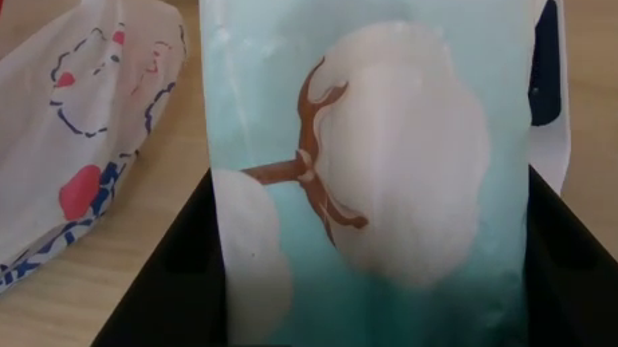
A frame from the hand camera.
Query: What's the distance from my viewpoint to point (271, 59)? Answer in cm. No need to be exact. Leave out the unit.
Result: 7
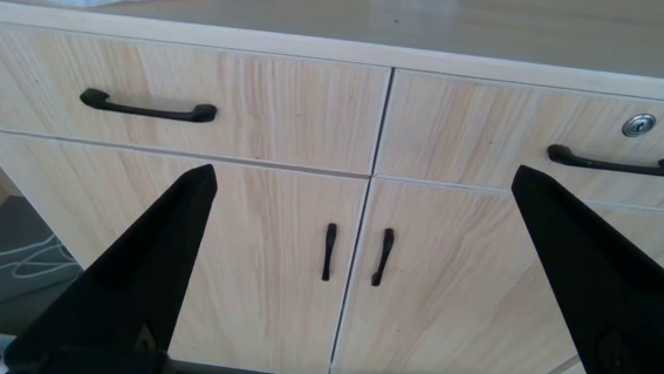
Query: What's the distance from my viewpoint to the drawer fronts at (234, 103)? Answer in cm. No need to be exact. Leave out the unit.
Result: 36
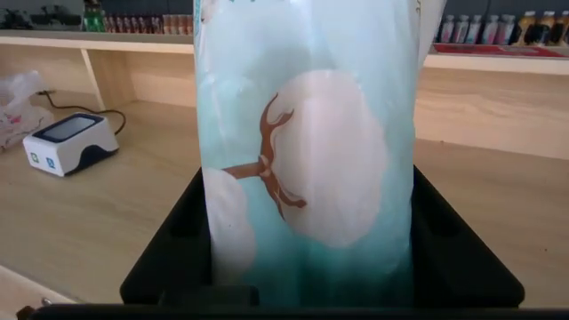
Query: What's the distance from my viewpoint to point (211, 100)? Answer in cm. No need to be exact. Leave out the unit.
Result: 8
